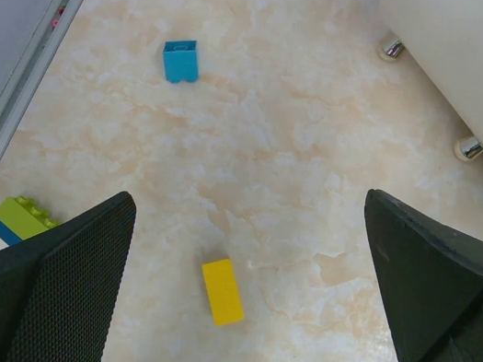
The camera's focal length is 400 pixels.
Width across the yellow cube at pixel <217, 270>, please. 0.025 m
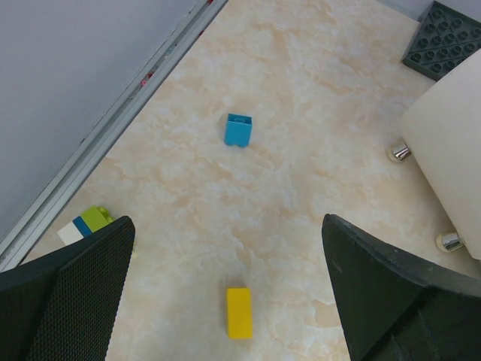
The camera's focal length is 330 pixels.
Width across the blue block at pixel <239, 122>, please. 0.030 m
